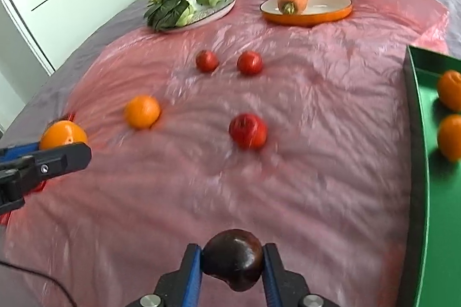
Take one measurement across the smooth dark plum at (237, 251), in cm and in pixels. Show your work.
Real size ≈ 2.5 cm
Edges: (221, 280), (250, 232)
Apparent size = sqrt((250 - 221)^2 + (280 - 232)^2) = 56 px
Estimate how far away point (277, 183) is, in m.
0.213
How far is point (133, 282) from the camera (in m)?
0.197
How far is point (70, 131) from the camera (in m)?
0.159
